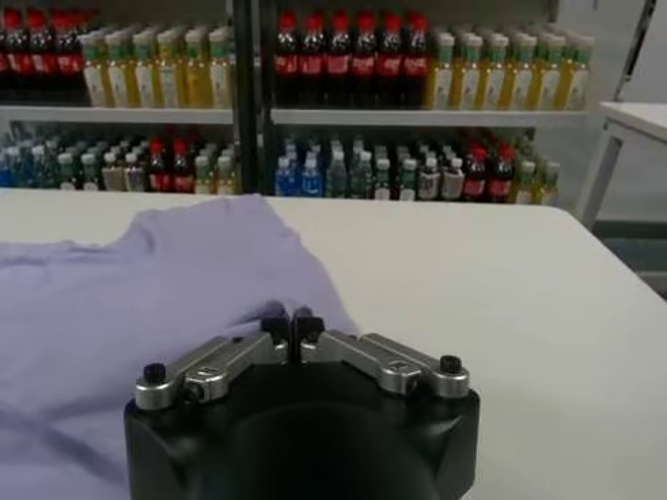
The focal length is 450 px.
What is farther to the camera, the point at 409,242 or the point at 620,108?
the point at 620,108

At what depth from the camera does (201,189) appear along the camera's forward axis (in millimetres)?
1382

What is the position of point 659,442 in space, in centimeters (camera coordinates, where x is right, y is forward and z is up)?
(19.2, 27.7, -11.4)

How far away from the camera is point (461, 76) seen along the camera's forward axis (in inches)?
49.68

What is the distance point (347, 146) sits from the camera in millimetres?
1498

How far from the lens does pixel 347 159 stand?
143.0 cm

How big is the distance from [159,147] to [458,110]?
88.7cm

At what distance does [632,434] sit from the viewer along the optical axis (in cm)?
28.0

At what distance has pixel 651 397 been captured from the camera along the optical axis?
308 millimetres

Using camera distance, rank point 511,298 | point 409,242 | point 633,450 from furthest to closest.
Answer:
point 409,242, point 511,298, point 633,450

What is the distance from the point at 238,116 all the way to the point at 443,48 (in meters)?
0.58

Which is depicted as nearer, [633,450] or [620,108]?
[633,450]

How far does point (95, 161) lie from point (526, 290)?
1.35 metres

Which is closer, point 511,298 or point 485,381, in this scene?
point 485,381

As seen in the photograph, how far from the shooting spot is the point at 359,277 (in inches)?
16.27

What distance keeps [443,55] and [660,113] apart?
1.721 ft

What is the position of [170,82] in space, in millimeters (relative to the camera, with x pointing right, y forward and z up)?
(-463, 1249, 475)

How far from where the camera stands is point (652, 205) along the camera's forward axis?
2.14 metres

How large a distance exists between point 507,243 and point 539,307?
0.365 ft

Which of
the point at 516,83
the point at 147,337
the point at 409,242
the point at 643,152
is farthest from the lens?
the point at 643,152

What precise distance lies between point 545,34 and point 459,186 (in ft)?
1.51

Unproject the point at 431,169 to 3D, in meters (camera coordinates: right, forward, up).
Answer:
(0.288, 1.364, 0.239)

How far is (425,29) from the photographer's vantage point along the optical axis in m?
1.24
